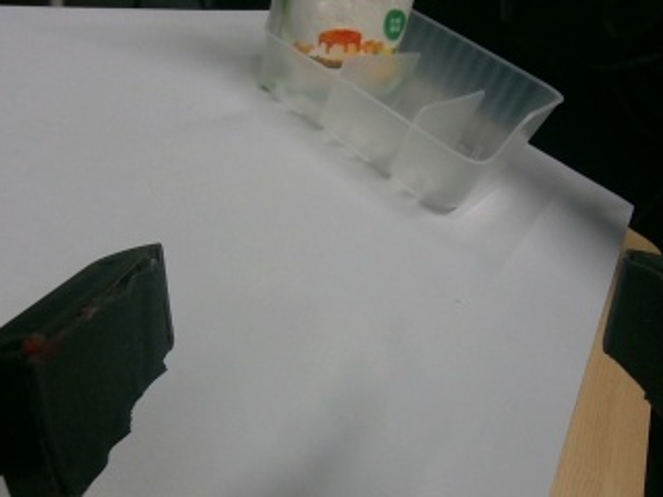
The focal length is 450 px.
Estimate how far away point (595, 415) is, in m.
0.248
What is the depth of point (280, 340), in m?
0.211
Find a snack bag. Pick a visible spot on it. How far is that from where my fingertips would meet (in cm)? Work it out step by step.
Where the fingertips would meet: pixel (384, 278), depth ≈ 11.4 cm
Snack bag: pixel (334, 30), depth ≈ 38.2 cm
Forward = object depth - fingertip depth = 38.2 - 11.4 = 26.8 cm
Right of the fingertips ≈ -2.0 cm
Down from the fingertips ≈ -19.4 cm
Straight-line distance = √(forward² + right² + down²) = √(26.8² + (-2.0)² + (-19.4)²) = 33.1 cm
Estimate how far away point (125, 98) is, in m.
0.319
